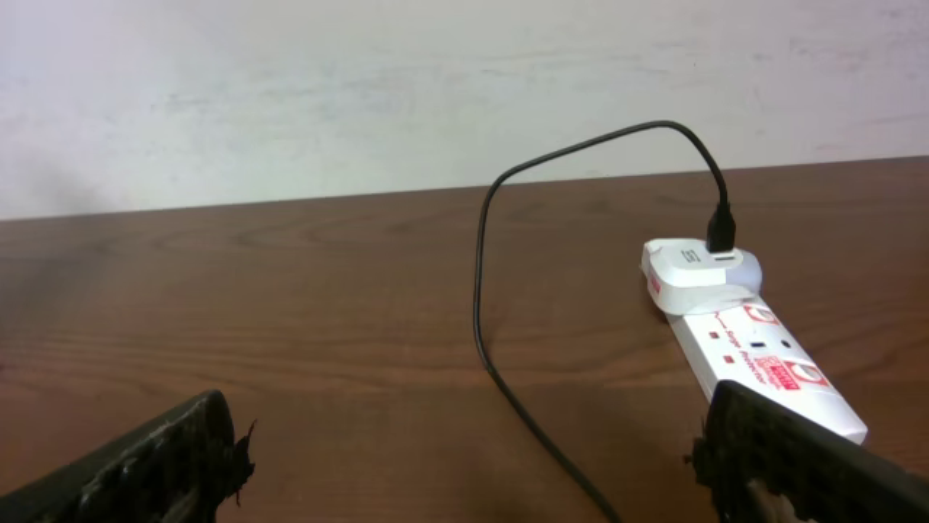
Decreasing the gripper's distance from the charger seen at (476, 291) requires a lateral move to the right.
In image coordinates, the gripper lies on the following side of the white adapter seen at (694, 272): left.
